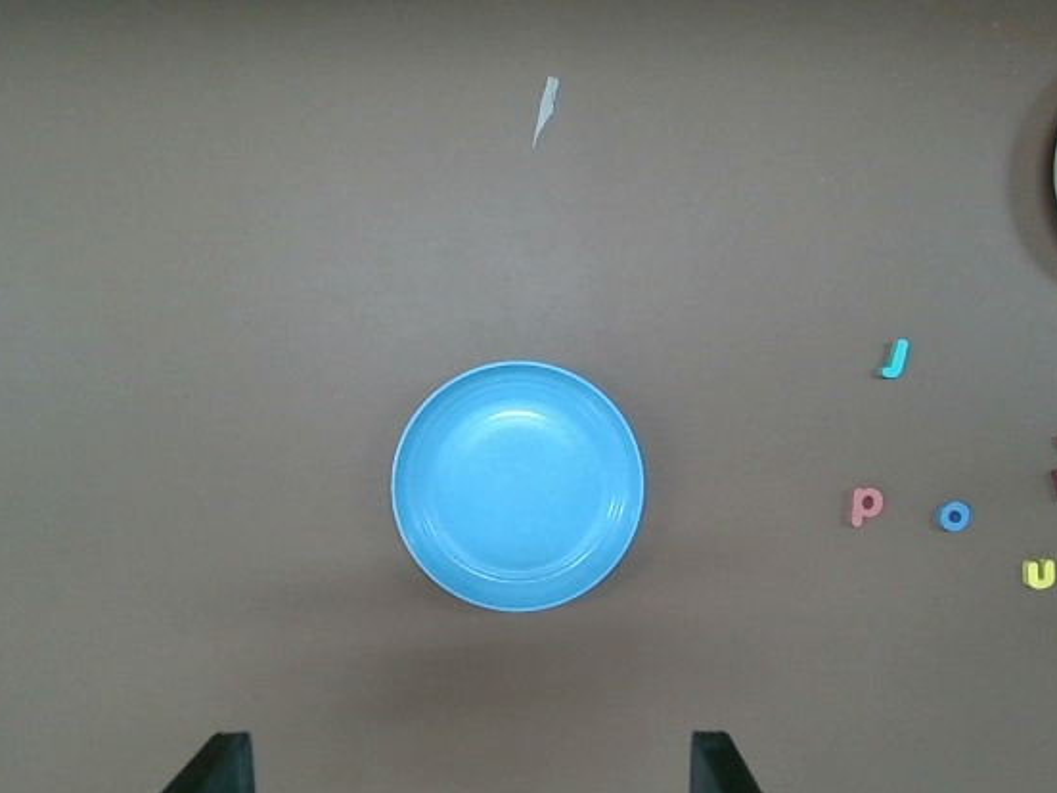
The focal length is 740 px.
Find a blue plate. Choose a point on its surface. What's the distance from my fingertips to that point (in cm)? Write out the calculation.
Where the fingertips would meet: pixel (474, 748), depth ≈ 16.4 cm
Blue plate: pixel (517, 470), depth ≈ 59.7 cm
Ahead = object depth - fingertip depth = 59.7 - 16.4 = 43.3 cm
Right of the fingertips ≈ 0.8 cm
Down from the fingertips ≈ -6.1 cm
Total distance = √(ahead² + right² + down²) = √(43.3² + 0.8² + (-6.1)²) = 43.7 cm
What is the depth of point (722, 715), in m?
0.63
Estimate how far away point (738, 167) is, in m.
0.59
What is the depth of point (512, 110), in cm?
57.5
